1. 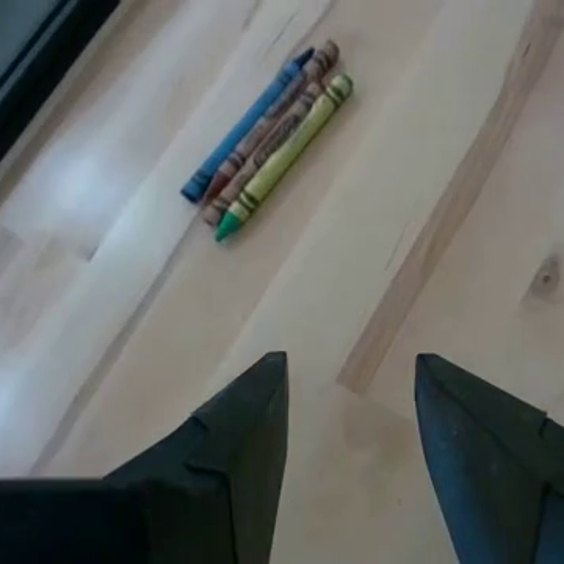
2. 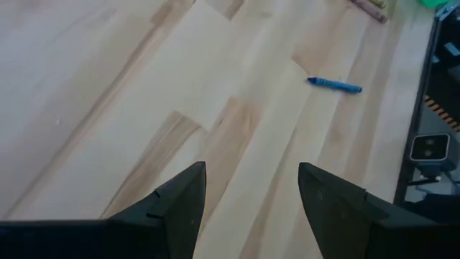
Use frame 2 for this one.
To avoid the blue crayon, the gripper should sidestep left.
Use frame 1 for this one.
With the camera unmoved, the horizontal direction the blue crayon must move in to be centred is right.
